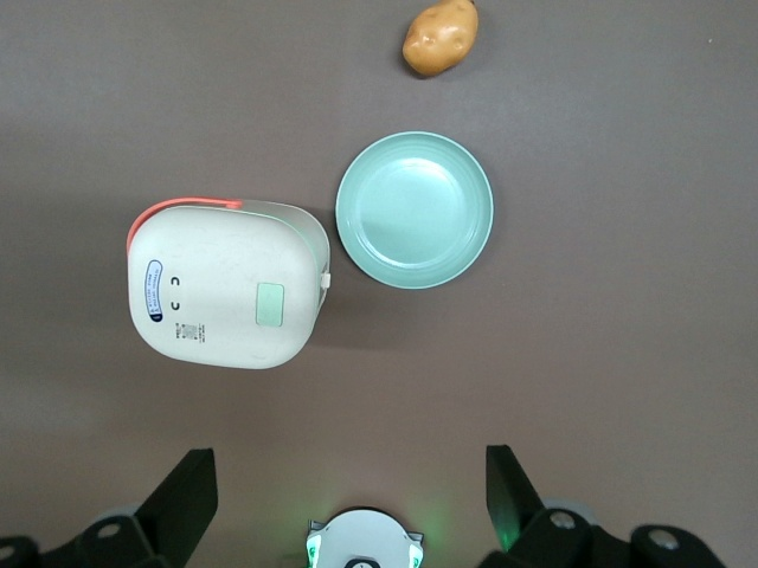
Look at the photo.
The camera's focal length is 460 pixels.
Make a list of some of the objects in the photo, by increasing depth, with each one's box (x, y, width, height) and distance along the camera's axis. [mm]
white rice cooker: [127, 198, 203, 171]; 439 mm
brown potato: [403, 0, 75, 76]; 499 mm
turquoise plate: [335, 131, 158, 158]; 596 mm

